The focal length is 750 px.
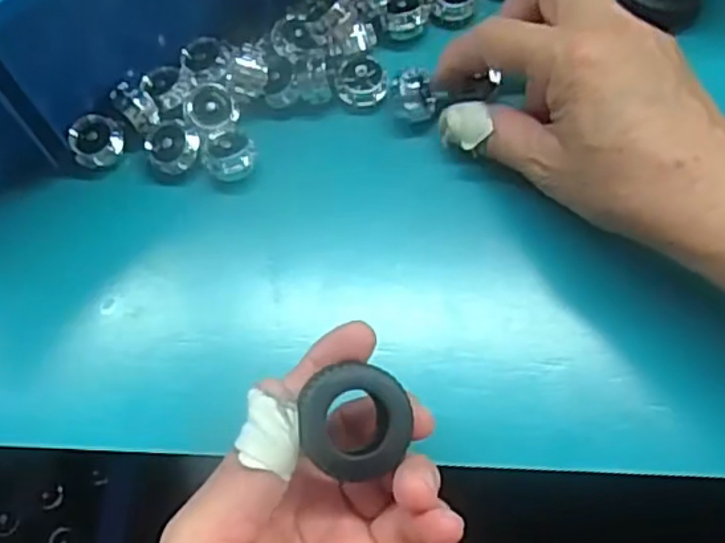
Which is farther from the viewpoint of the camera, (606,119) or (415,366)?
(415,366)

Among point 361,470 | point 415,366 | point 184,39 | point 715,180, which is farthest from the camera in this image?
point 184,39

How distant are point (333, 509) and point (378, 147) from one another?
170 millimetres

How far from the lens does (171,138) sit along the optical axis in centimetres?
34.1

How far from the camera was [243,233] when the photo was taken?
0.339 m

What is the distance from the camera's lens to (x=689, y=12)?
0.384m

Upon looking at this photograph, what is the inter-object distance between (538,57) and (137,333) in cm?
20.3

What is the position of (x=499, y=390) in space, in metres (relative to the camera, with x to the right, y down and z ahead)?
(0.056, 0.049, 0.311)

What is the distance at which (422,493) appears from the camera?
0.233 meters

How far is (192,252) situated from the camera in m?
0.337

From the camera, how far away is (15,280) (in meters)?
0.334

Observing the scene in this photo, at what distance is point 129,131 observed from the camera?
346 mm

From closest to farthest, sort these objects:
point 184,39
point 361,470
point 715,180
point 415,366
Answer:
point 361,470
point 715,180
point 415,366
point 184,39

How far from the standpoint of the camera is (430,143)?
0.355 m

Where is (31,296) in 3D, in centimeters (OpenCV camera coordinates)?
(-15.0, 1.1, 33.2)

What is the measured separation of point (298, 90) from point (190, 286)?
0.106 m

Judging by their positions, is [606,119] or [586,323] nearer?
[606,119]

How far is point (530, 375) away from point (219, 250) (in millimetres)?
147

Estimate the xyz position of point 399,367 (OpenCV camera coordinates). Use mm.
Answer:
(16, 41, 315)

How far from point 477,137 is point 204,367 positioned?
0.155 meters

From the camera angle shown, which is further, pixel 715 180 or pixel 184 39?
pixel 184 39

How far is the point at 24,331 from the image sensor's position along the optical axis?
32.5cm

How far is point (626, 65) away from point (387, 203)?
4.60 inches
